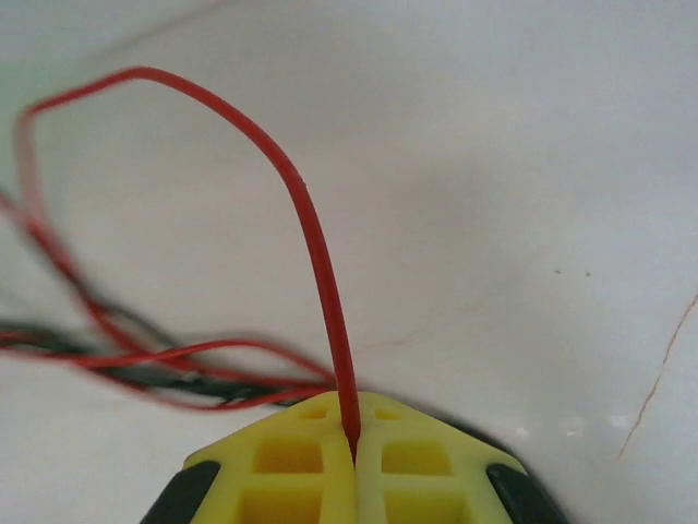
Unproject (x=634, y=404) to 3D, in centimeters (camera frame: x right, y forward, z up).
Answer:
(10.1, 14.8, -5.0)

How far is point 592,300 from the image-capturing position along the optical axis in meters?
0.15

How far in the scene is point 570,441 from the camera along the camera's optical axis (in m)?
0.15

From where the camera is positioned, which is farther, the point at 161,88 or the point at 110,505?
the point at 110,505

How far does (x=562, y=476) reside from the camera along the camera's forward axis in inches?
6.21

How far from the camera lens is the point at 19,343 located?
0.20 meters

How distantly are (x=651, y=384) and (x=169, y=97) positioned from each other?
0.684 ft

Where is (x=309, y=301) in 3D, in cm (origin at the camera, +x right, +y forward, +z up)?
(-1.5, 17.1, -1.6)

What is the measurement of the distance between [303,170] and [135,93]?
0.259ft

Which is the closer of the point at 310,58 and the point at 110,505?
the point at 310,58

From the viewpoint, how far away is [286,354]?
0.18 metres

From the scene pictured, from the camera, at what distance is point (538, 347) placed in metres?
0.15

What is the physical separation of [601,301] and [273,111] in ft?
0.45

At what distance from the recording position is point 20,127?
0.19m

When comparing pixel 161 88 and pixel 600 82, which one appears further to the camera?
pixel 161 88

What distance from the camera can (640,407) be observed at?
0.486 ft

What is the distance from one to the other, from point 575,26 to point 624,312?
0.313 ft
